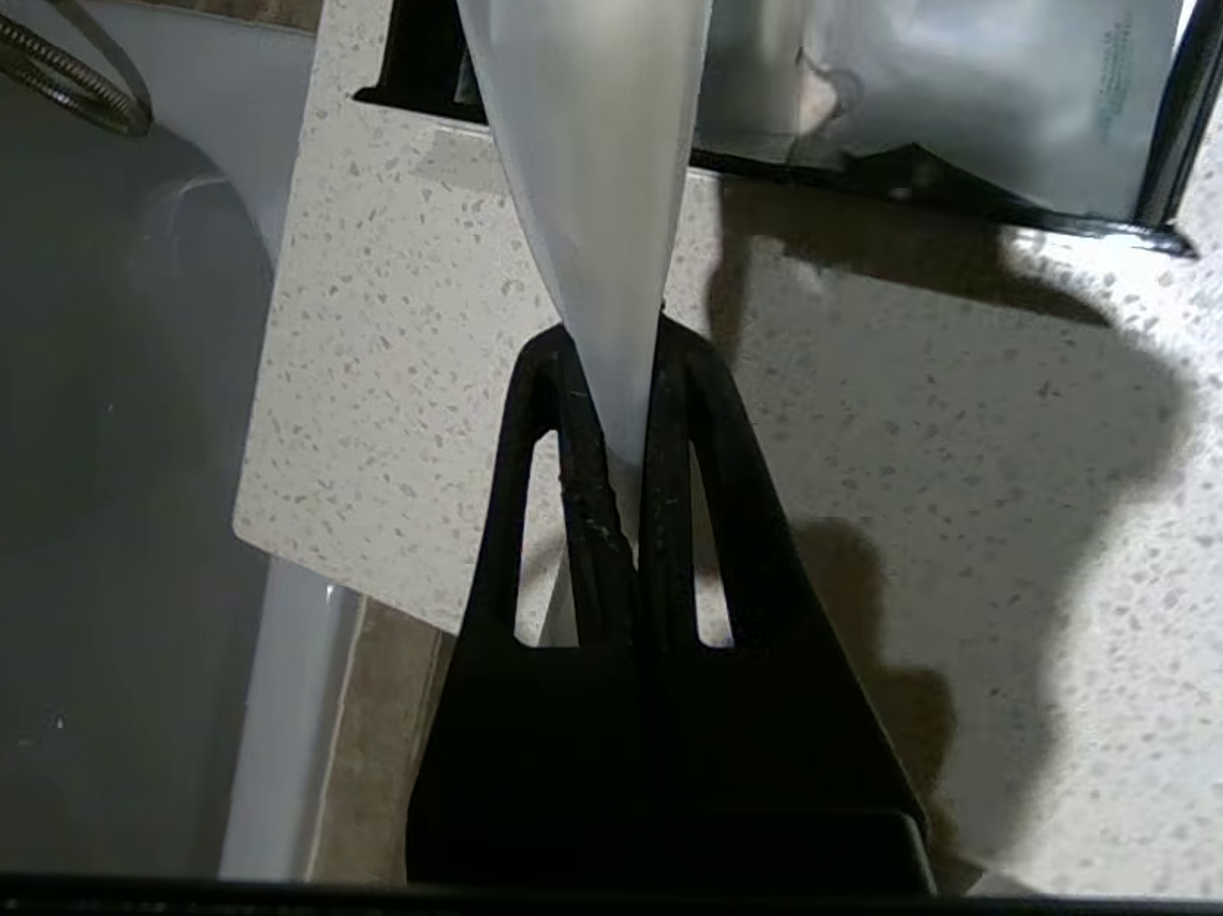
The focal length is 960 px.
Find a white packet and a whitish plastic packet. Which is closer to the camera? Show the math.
White packet: pixel (988, 52), depth: about 22.3 cm
Whitish plastic packet: pixel (585, 84), depth: about 10.4 cm
Compare the depths: 10.4 < 22.3
Closer: whitish plastic packet
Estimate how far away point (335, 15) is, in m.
0.33
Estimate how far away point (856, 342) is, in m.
0.28
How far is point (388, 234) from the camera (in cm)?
33.6
